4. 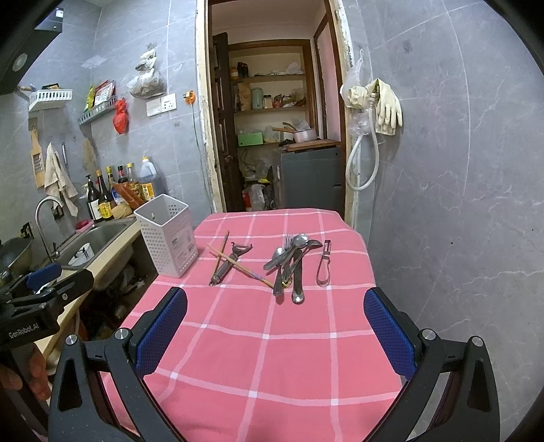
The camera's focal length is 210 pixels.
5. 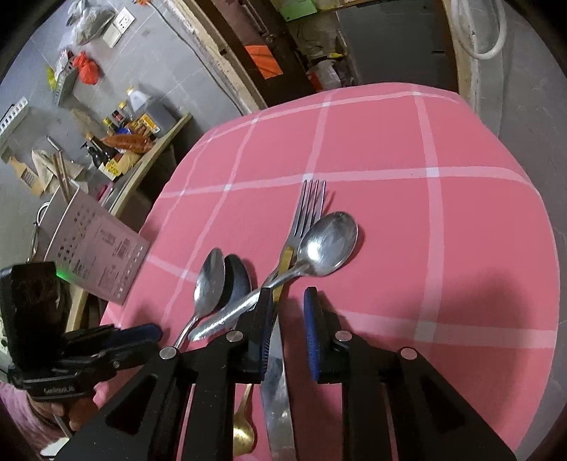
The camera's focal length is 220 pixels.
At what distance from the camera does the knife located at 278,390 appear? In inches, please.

3.8

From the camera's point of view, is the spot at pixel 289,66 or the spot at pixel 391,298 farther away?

spot at pixel 289,66

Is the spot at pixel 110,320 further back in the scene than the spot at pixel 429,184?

Yep

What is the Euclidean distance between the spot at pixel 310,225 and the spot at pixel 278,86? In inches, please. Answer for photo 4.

79.6

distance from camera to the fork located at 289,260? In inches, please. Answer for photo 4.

18.2

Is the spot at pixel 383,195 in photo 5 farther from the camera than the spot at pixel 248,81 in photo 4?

Nope

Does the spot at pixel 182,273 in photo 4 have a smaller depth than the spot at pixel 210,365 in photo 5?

Nope

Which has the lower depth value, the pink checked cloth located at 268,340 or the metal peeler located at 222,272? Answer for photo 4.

pink checked cloth

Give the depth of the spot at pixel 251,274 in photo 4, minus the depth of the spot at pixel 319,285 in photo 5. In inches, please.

12.1

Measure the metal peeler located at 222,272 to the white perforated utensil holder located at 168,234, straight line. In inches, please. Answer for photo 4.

5.6

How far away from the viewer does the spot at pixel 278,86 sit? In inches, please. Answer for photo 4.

74.7

